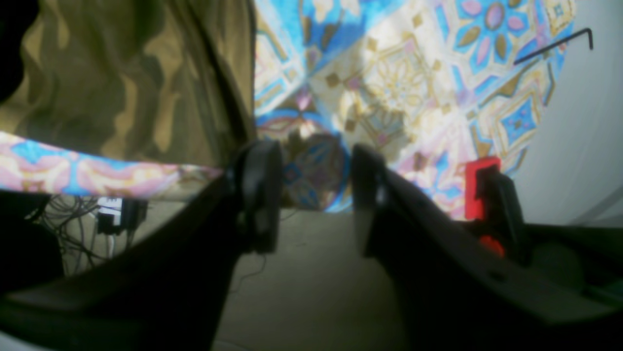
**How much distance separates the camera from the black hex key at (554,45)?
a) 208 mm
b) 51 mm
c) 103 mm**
a

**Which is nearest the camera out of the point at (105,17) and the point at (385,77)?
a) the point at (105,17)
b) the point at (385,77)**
a

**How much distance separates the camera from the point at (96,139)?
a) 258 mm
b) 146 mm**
b

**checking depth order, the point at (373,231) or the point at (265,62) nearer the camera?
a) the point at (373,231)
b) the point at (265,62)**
a

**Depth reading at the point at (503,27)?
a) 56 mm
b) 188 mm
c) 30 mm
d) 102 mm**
b

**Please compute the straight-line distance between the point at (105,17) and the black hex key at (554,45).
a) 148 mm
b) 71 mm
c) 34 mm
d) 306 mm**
d

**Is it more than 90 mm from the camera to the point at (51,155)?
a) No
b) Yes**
b

